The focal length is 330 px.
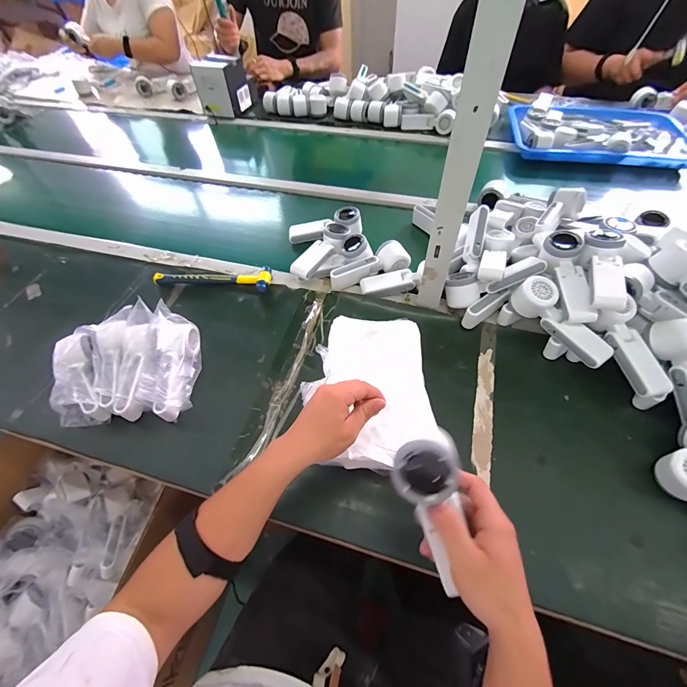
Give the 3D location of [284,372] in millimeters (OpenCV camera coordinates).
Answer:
(-102, 51, 573)

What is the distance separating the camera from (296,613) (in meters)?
0.510

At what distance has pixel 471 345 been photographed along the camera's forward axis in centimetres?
58.3

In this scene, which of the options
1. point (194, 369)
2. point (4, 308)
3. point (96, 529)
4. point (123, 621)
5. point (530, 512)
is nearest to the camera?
point (123, 621)

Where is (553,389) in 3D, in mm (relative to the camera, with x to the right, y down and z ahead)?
(342, 75, 537)

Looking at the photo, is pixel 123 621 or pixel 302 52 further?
pixel 302 52

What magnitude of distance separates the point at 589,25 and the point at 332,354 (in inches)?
65.15

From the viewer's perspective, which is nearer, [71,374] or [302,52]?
[71,374]

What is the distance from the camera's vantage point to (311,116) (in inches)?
44.90

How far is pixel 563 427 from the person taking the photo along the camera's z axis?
51.3cm

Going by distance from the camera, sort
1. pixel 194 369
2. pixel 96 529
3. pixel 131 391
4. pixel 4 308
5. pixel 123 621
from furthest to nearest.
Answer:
pixel 4 308, pixel 96 529, pixel 194 369, pixel 131 391, pixel 123 621

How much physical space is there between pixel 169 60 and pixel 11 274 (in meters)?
1.280

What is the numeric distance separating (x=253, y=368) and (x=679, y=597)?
2.093 feet

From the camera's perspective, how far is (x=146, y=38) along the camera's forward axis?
4.420 ft

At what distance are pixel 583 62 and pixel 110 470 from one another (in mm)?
2022

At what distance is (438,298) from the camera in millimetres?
588

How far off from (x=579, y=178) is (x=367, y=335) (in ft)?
2.985

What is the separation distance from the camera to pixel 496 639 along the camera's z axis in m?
0.277

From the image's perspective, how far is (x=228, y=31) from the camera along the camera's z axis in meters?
1.135

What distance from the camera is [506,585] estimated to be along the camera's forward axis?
267 mm

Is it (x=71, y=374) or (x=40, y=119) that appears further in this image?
(x=40, y=119)

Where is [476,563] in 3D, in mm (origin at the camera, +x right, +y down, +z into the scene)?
(111, 184, 276)

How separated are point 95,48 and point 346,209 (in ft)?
4.617
